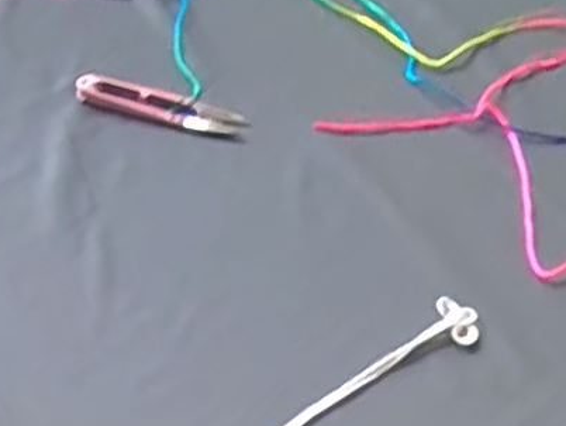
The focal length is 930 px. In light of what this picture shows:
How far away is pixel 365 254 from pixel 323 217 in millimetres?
33

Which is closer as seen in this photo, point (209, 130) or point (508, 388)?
point (508, 388)

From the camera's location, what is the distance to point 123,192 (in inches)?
20.06

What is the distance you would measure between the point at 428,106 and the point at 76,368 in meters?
0.277

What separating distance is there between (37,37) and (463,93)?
0.892ft

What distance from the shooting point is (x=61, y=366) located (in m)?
0.431

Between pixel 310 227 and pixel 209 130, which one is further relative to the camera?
pixel 209 130

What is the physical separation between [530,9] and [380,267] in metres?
0.262

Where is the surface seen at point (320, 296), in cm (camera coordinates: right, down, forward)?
(1.9, 4.2, 46.8)

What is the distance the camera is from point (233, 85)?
576 millimetres

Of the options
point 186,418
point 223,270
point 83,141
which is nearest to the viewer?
point 186,418

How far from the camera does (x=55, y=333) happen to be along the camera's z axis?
44.3cm

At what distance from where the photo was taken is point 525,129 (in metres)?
0.573

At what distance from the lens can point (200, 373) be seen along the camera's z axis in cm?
43.7

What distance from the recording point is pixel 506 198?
0.532 m

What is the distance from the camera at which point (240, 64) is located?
1.936 ft

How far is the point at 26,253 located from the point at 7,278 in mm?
18

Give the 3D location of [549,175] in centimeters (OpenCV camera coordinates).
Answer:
(15.3, -2.1, 54.7)

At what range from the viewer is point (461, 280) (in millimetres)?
486

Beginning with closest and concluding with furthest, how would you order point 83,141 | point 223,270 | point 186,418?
point 186,418 → point 223,270 → point 83,141

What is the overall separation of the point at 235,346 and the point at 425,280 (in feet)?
0.349

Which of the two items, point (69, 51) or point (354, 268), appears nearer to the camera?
point (354, 268)

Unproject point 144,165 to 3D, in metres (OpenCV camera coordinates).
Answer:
(-0.079, -0.027, 0.527)
